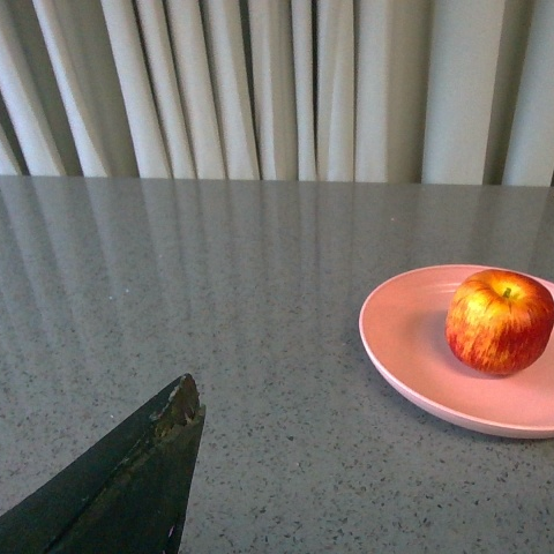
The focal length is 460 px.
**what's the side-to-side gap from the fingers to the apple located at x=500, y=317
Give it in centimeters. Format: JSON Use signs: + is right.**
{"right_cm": 9.1}

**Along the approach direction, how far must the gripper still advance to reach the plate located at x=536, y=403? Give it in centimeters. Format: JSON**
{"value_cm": 14.5}

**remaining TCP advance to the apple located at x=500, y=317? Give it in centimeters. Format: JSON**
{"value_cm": 16.4}

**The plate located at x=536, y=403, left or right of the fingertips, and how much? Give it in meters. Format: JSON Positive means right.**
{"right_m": 0.119}

